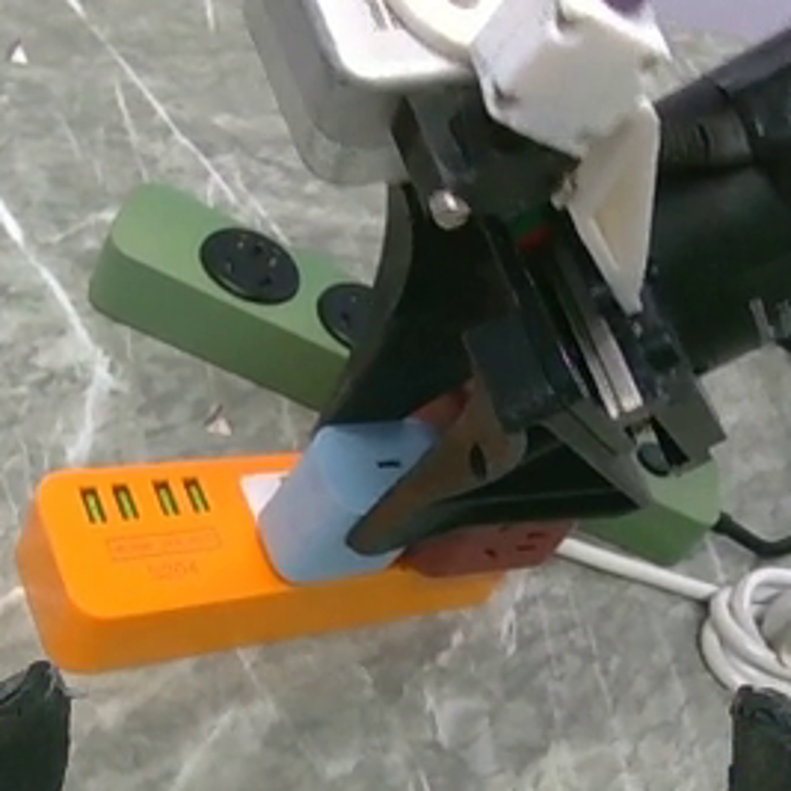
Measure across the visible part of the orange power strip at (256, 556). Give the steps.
True span ≈ 5.6 cm
Edge pixels: (240, 457), (270, 641)
Span in pixels = √((270 - 240)² + (641 - 457)²) = 186 px
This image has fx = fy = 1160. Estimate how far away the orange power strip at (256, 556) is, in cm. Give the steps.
Depth = focal length × true span / span in pixels = 1160 × 5.6 / 186 = 34.9 cm
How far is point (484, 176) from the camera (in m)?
0.162
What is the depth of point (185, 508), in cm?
33.4
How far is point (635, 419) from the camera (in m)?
0.213
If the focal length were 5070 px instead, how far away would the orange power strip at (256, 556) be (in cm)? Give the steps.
Depth = focal length × true span / span in pixels = 5070 × 5.6 / 186 = 152.6 cm
